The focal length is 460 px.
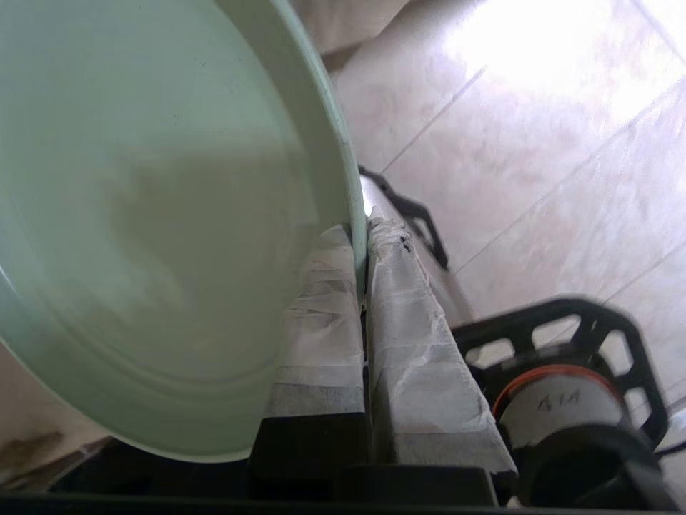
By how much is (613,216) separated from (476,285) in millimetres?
375

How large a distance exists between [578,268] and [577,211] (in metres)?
0.16

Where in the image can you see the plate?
(113, 215)

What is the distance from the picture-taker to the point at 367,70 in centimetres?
108.4

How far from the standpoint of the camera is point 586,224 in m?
1.19

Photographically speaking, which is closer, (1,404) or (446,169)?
(446,169)

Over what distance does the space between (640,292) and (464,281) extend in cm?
46.7

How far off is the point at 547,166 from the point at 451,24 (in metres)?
0.41

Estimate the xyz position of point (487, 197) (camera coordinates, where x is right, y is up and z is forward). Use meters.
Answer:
(0.364, 0.153, 1.173)

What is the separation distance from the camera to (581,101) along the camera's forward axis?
1086 mm

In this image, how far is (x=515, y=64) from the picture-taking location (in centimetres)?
106.3

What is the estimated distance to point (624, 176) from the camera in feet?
3.75

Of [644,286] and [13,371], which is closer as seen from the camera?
[644,286]

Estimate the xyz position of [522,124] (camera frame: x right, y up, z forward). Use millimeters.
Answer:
(426, 316, 1108)

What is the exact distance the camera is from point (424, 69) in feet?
3.53

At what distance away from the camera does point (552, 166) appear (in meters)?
1.14

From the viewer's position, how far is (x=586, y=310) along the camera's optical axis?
1.131ft

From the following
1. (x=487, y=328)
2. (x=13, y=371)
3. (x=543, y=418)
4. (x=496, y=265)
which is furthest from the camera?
(x=13, y=371)
